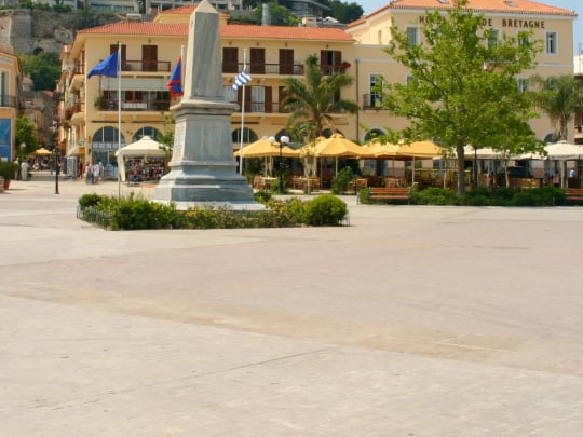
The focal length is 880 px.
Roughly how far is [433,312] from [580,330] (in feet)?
4.64

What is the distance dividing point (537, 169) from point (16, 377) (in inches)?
2163

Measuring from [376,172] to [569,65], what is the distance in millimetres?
18438

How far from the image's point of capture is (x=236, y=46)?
5792cm

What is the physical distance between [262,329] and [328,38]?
52.0 meters

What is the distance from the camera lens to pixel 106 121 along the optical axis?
55.5m

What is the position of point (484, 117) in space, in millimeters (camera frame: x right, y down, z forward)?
(7183, -3807, 33036)

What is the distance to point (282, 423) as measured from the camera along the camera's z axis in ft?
16.7

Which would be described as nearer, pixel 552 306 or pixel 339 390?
pixel 339 390

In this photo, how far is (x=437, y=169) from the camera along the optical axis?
178 ft

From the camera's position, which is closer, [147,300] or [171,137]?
[147,300]

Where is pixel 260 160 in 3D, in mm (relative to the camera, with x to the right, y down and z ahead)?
(-1798, -3403, 51020)

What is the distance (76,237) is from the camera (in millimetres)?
16525

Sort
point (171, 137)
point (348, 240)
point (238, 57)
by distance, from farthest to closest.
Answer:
point (238, 57) > point (171, 137) > point (348, 240)

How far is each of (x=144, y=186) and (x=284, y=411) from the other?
111 ft

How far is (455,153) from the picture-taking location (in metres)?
37.1

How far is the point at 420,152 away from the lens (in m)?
38.5

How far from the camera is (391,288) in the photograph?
10.4m

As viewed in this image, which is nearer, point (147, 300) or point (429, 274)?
point (147, 300)

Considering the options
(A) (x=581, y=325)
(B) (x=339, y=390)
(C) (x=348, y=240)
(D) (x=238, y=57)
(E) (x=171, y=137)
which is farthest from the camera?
(D) (x=238, y=57)

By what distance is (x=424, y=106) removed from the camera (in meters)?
34.1

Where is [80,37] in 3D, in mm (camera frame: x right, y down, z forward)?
(-14289, -12265, 58181)

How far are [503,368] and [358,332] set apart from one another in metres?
1.54
